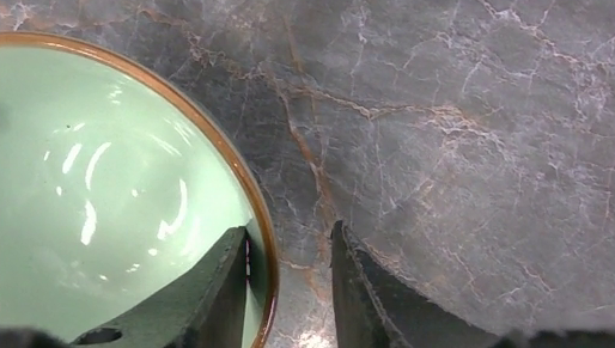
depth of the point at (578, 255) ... 0.19 m.
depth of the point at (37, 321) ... 0.17 m.
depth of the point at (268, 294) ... 0.14 m.
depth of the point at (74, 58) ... 0.13 m.
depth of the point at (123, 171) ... 0.17 m.
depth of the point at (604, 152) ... 0.18 m.
